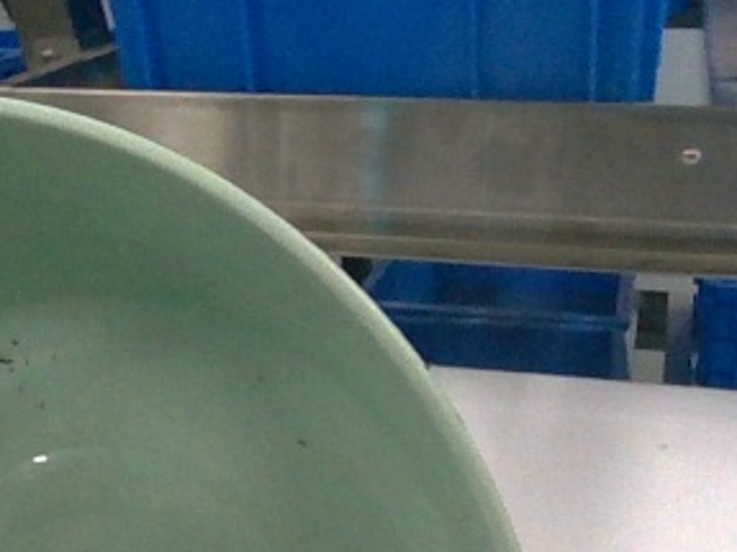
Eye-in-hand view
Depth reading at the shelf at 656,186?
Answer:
About 23.1 inches
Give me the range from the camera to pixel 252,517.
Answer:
About 4.6 inches
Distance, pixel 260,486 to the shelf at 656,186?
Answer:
About 20.0 inches
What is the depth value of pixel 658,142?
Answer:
About 22.6 inches
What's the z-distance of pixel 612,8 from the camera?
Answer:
About 22.6 inches
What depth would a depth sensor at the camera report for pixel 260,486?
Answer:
About 4.6 inches
